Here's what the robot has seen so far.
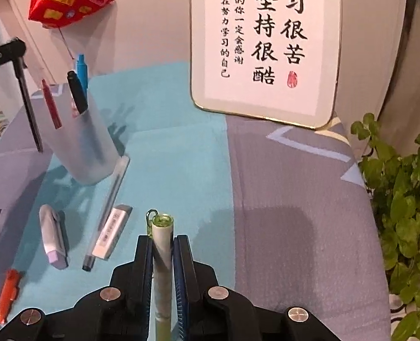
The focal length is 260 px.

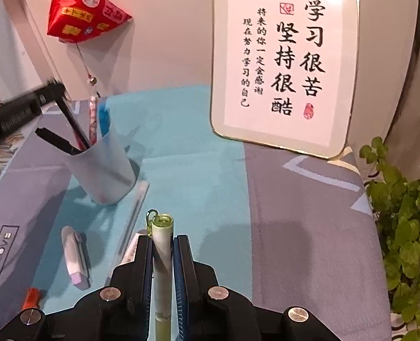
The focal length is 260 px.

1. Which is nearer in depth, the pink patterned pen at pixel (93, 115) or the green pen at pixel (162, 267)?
Going with the green pen.
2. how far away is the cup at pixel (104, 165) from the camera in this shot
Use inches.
It's 10.7 in away.
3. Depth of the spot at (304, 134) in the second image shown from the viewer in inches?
Roughly 12.9 in from the viewpoint.
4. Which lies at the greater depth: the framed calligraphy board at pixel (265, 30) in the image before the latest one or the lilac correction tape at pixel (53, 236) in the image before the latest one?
The framed calligraphy board is further away.
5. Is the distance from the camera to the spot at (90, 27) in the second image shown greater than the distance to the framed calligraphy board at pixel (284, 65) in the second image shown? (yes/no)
Yes.
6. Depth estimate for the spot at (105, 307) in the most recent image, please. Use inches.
I'd say 2.6 in.
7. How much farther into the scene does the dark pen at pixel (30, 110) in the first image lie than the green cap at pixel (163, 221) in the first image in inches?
It's 4.2 in deeper.
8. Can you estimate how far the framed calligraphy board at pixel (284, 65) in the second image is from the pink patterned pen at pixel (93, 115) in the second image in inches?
Roughly 9.6 in.
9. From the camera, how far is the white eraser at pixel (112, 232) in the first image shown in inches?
It's 9.5 in away.
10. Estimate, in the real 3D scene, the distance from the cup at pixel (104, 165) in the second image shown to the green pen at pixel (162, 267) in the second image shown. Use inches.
Close to 7.4 in.
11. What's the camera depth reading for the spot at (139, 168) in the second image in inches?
The depth is 13.8 in.
